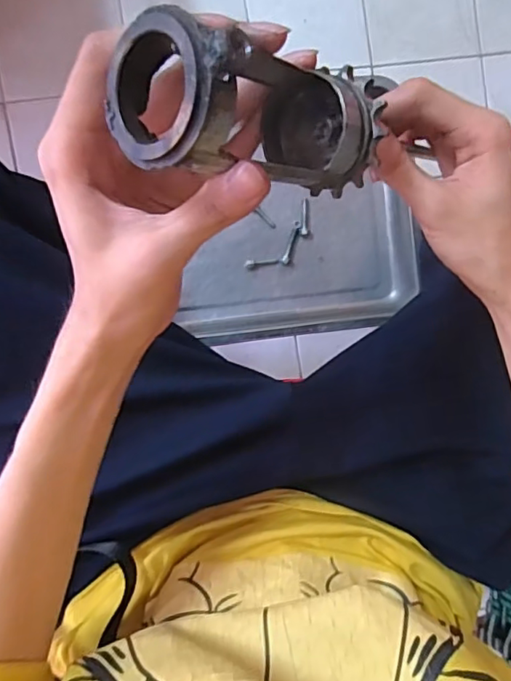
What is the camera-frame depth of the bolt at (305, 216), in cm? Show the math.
Edges: (306, 198), (306, 239)
Physical span across the view ≈ 5.1 cm
Apparent span = 239 − 198 = 41 px
Focal length ≈ 550 px
Depth = focal length × physical span ÷ apparent span = 550 × 5.1 ÷ 41 = 68.4 cm
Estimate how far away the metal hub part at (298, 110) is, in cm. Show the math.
Edges: (109, 68), (373, 159)
Physical span across the view ≈ 10.9 cm
Apparent span = √((373 − 109)² + (159 − 68)²) = 279 px
Depth = focal length × physical span ÷ apparent span = 550 × 10.9 ÷ 279 = 21.5 cm
